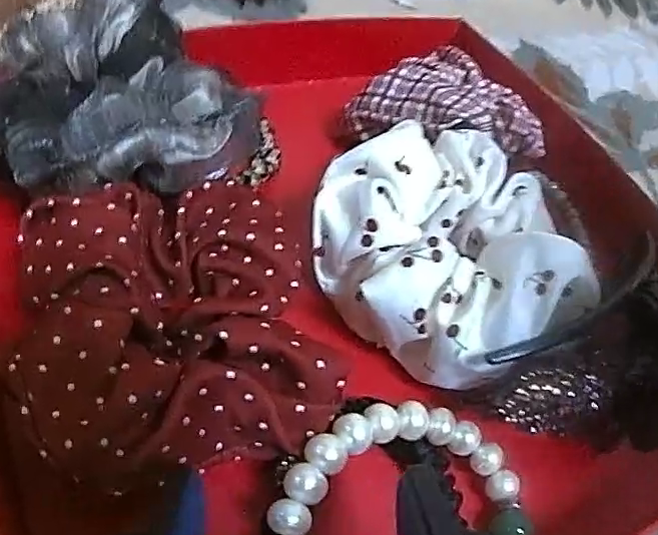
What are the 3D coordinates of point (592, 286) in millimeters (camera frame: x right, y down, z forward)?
(75, 4, 163)

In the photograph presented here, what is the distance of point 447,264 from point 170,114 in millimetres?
91

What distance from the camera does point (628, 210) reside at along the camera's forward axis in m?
0.225

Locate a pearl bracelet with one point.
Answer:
(370, 435)

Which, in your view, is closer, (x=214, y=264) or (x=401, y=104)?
(x=214, y=264)

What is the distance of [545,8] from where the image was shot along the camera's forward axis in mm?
400

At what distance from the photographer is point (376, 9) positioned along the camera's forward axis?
1.156 feet

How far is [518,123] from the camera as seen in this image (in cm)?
24.3

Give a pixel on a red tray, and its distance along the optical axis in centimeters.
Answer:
[601, 501], 16.2 centimeters

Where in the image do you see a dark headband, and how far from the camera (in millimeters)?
(590, 315), 160 millimeters

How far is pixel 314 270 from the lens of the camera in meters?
0.189

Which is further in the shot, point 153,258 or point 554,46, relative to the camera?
point 554,46

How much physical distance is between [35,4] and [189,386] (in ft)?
0.887

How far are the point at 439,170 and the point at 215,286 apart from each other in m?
0.076

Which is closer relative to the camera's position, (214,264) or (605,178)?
(214,264)

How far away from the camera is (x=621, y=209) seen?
0.750 feet

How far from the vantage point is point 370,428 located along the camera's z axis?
14.7 cm

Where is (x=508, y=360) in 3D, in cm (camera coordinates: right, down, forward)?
(4.6, 2.3, 15.3)

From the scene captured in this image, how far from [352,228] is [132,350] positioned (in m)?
0.073

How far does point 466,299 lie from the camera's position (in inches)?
6.40
